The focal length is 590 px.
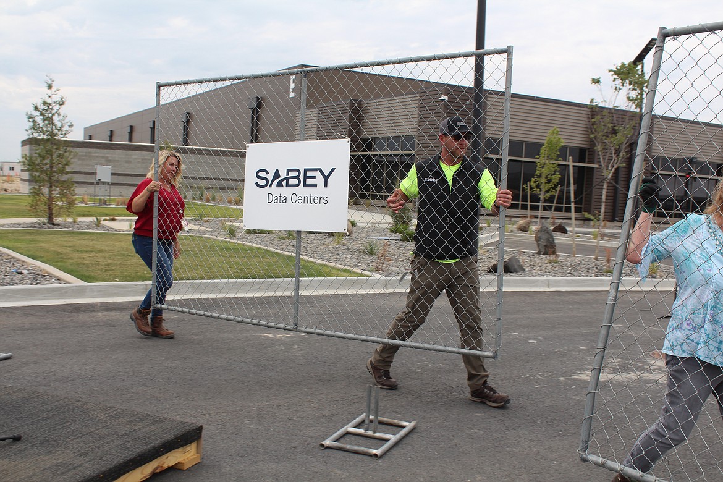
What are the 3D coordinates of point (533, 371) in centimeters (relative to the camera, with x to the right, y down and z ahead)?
(162, 123, 559)

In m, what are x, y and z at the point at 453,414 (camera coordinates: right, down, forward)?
(0.69, 1.30, 4.44)

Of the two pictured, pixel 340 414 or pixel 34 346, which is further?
pixel 34 346

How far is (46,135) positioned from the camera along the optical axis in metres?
15.3

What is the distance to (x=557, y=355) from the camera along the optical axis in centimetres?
620

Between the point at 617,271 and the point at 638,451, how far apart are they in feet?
3.00

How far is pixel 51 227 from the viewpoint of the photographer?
50.3 ft

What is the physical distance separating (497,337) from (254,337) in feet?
10.2

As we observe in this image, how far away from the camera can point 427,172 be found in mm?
4621

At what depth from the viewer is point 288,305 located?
8328mm

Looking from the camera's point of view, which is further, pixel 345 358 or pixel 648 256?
pixel 345 358

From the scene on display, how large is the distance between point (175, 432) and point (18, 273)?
6729 millimetres

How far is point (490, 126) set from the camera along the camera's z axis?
20.4 meters

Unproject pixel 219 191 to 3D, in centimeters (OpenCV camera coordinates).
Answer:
(-247, -85, 1029)

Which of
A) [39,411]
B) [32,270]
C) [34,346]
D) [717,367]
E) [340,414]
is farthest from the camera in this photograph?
[32,270]

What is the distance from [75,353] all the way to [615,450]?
4735mm

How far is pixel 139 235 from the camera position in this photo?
6438 millimetres

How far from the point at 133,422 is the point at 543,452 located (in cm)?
254

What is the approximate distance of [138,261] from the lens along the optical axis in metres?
10.5

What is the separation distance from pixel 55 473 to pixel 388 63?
349 centimetres

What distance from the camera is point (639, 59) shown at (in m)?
16.5

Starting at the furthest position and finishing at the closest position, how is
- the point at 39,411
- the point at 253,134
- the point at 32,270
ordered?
the point at 32,270 → the point at 253,134 → the point at 39,411
